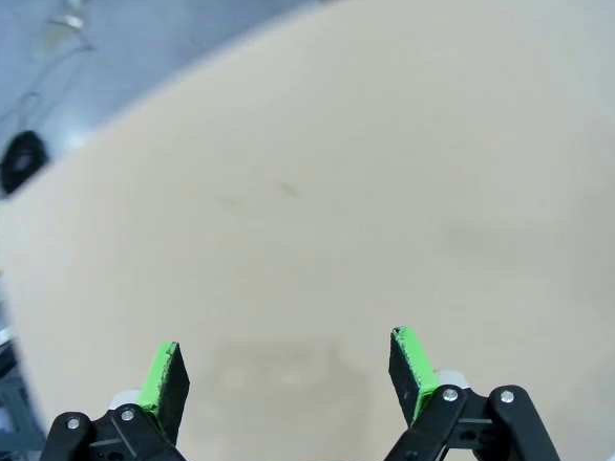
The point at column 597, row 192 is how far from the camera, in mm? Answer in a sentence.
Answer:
The depth of the point at column 597, row 192 is 316mm.
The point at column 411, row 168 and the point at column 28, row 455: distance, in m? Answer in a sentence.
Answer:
The distance of the point at column 411, row 168 from the point at column 28, row 455 is about 1.961m.
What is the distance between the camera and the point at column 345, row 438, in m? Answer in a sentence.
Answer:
Relative to the camera, the point at column 345, row 438 sits at a depth of 0.292m.
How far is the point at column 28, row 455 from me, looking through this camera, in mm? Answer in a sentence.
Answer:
Measured from the camera, the point at column 28, row 455 is 1189mm away.
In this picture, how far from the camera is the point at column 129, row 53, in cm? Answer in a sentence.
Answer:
The range from the camera to the point at column 129, row 53 is 162.8cm.
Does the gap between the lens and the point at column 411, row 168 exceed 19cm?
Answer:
yes
